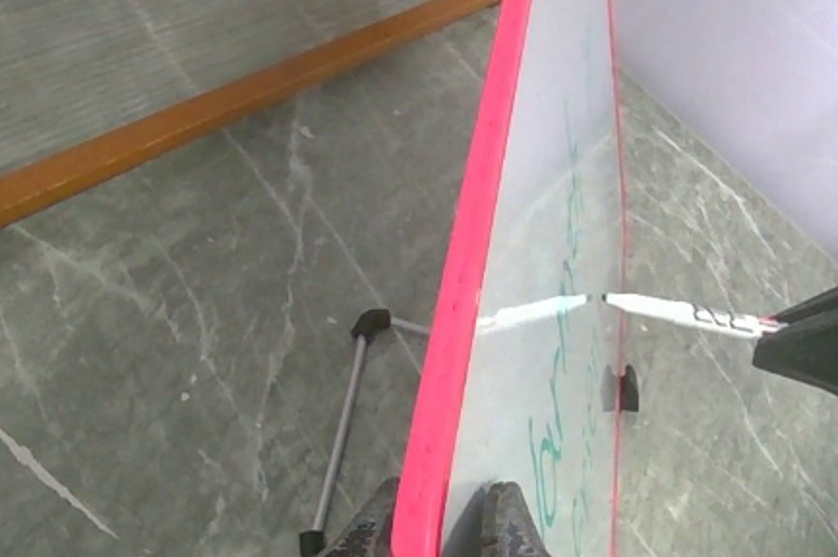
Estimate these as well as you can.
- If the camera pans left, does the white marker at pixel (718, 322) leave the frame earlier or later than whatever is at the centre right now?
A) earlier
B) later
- A) earlier
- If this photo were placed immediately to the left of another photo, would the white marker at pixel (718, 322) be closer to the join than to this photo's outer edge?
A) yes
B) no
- A) yes
